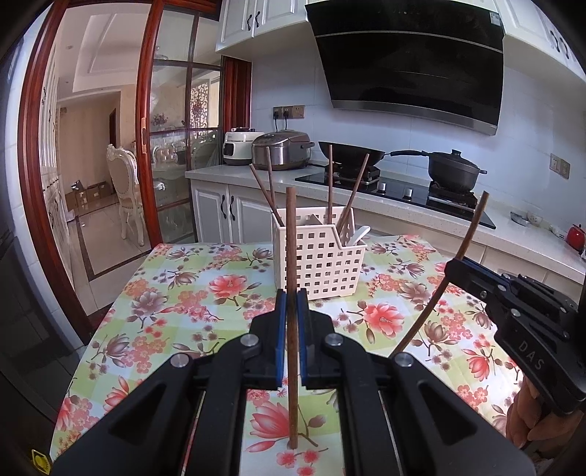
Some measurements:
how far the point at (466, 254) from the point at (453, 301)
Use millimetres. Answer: about 298 millimetres
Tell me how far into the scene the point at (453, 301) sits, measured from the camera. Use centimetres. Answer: about 37.8 centimetres
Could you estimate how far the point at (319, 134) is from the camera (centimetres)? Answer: about 130.6 centimetres
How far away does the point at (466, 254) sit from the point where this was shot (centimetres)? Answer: about 56.6 centimetres
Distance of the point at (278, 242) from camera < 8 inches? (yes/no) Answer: no
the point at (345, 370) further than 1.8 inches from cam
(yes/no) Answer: yes
